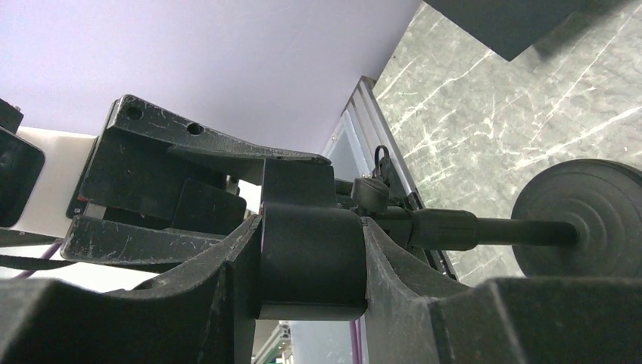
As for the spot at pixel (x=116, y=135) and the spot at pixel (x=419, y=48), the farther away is the spot at pixel (x=419, y=48).
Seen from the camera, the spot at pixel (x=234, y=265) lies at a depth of 4 inches.
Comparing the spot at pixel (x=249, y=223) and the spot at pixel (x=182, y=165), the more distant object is the spot at pixel (x=182, y=165).
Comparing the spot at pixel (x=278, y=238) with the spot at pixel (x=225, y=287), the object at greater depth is the spot at pixel (x=278, y=238).
